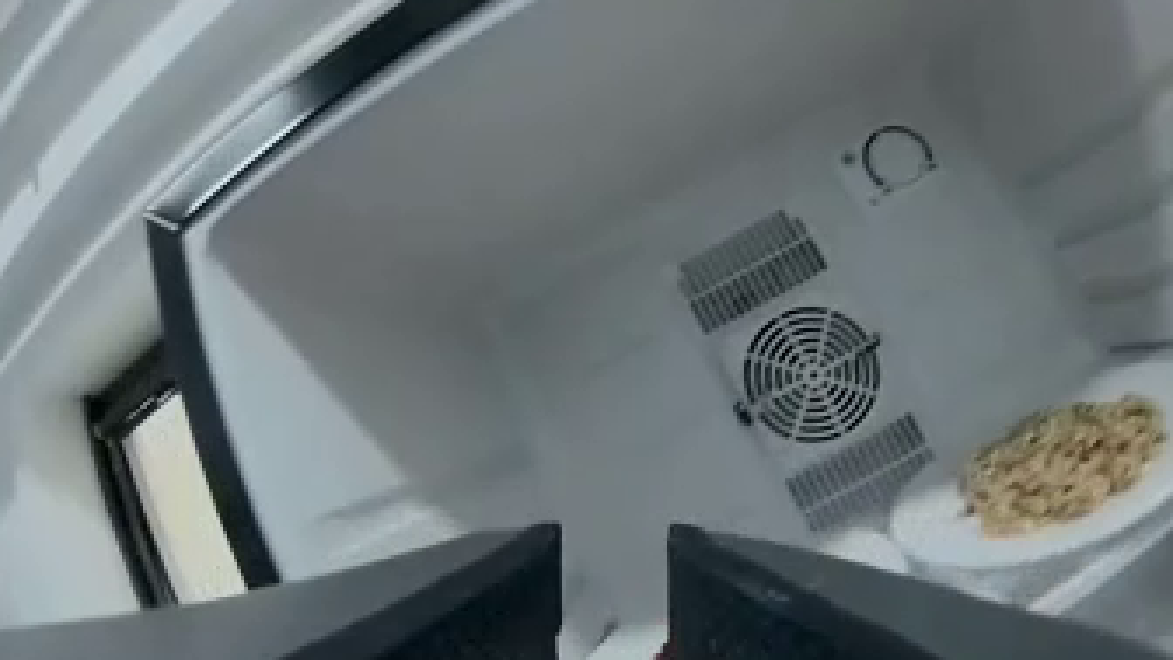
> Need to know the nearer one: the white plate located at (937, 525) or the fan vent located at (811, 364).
The white plate.
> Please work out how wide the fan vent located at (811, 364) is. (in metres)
Approximately 0.081 metres.
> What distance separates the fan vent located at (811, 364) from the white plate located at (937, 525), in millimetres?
Approximately 119 millimetres.
